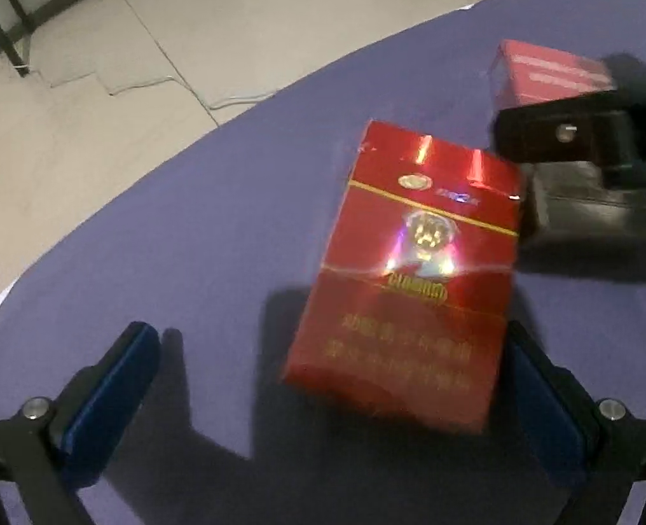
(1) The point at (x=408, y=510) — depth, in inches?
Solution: Approximately 3.9 in.
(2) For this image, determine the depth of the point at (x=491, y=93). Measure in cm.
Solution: That's 14.7 cm.
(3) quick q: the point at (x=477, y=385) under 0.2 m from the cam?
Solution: Yes
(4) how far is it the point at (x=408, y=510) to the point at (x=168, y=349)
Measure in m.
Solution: Best guess: 0.091 m.
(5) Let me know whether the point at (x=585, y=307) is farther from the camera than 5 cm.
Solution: Yes
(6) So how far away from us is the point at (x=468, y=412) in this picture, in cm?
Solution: That's 8.9 cm.
